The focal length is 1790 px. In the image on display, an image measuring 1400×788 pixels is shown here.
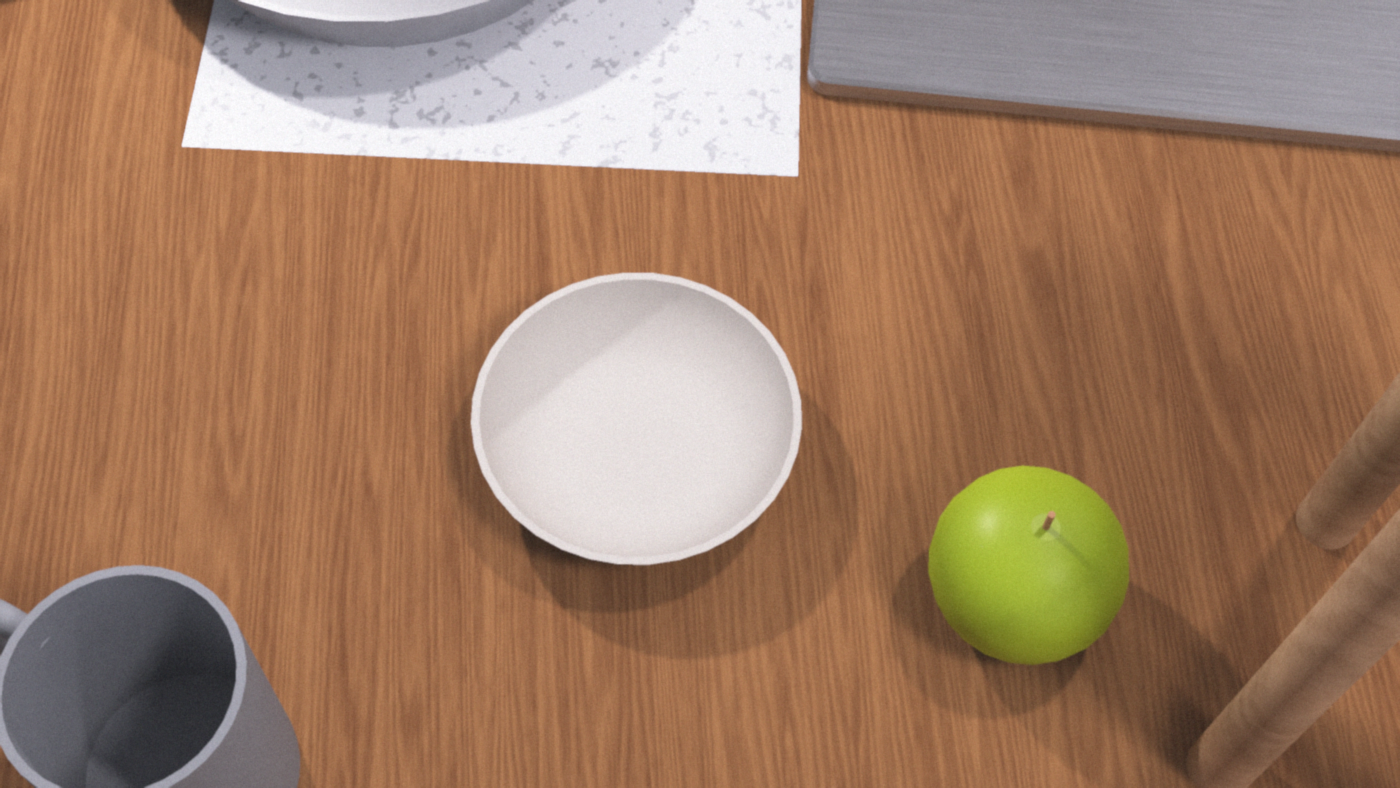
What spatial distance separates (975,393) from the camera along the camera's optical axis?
0.703 m

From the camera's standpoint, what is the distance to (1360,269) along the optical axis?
0.735m

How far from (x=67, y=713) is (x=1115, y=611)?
1.166 feet

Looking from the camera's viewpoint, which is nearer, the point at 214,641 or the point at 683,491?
the point at 214,641

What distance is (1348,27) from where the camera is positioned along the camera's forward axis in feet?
2.563

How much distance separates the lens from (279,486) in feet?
2.217

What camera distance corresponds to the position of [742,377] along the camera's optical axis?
0.689 meters

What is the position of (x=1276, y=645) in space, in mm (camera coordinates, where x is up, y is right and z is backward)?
(-92, 211, -655)

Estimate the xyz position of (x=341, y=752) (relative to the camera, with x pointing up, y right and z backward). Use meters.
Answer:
(-0.126, -0.126, -0.627)

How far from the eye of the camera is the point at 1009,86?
761 mm

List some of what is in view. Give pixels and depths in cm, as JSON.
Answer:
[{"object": "bowl", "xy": [636, 418], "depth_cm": 68.9}]

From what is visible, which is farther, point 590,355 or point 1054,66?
point 1054,66

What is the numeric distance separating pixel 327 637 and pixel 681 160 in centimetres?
24.9

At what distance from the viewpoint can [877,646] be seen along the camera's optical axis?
0.651m

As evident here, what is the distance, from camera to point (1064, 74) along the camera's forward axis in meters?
0.765

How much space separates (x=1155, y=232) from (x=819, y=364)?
15.6 centimetres

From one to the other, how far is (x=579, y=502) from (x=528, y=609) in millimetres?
45

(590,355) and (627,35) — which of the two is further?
(627,35)
